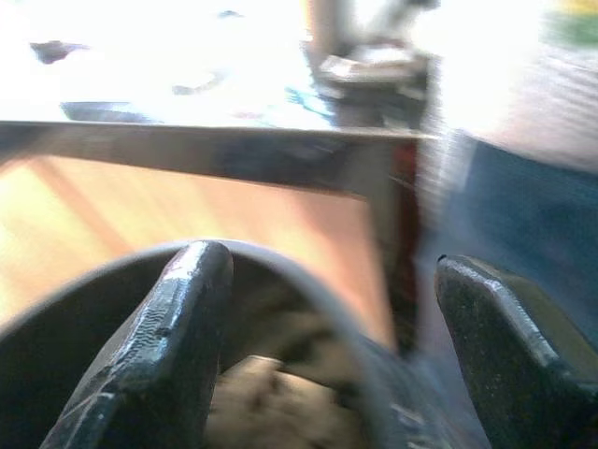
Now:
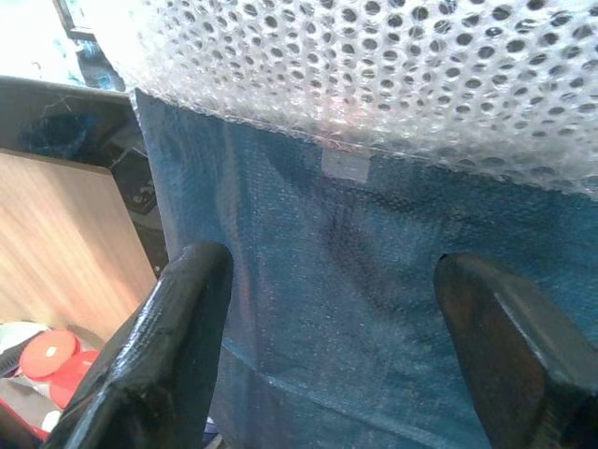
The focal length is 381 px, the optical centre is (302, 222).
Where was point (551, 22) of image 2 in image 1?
out of view
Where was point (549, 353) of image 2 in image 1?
on the gripper
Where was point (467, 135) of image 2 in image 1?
out of view
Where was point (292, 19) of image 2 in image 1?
out of view
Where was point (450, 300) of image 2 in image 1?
on the gripper
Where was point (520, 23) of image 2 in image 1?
out of view
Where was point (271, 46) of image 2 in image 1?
out of view
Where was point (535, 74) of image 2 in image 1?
out of view
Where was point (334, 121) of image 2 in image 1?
out of view
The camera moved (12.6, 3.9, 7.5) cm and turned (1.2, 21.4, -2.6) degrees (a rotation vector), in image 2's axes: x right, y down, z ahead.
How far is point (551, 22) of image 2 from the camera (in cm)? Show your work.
Same point in image 1: out of view, so can't triangulate
Estimated depth ~ 10.3 cm
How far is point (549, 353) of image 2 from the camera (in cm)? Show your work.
Same point in image 1: it moves with the camera, so can't triangulate
Estimated depth ~ 6.0 cm
